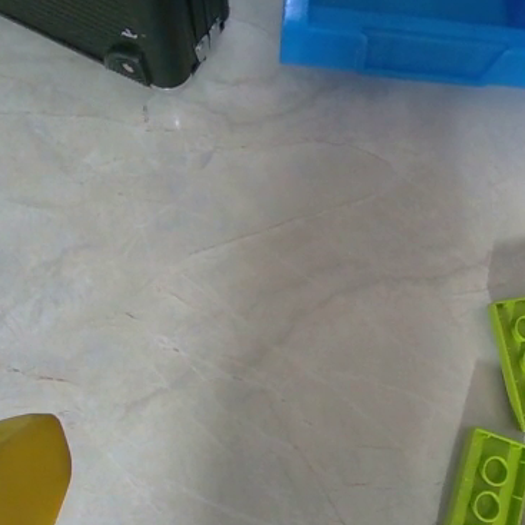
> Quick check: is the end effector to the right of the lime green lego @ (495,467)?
Nope.
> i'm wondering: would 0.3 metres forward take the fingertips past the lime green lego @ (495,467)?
Yep.
